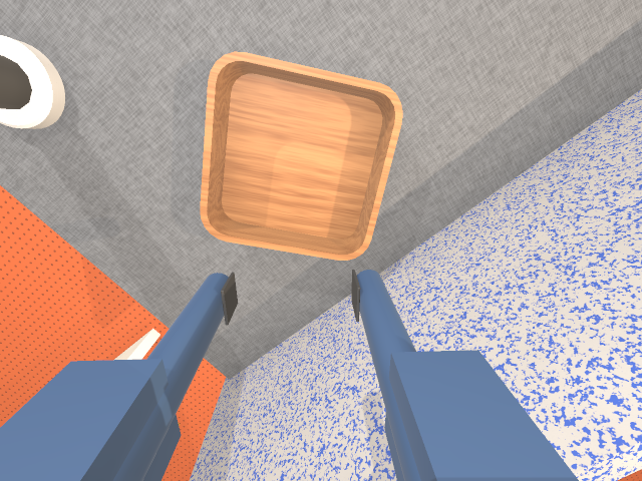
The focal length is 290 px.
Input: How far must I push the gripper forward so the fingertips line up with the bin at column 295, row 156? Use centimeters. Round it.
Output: 25 cm
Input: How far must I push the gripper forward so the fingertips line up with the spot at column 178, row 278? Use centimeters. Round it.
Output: 25 cm
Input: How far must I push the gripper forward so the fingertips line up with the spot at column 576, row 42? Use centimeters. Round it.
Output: 26 cm
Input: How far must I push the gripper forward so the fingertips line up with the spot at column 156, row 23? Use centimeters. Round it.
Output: 26 cm
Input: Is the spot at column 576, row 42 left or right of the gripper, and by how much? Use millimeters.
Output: right by 309 mm
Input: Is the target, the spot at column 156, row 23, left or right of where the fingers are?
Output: left
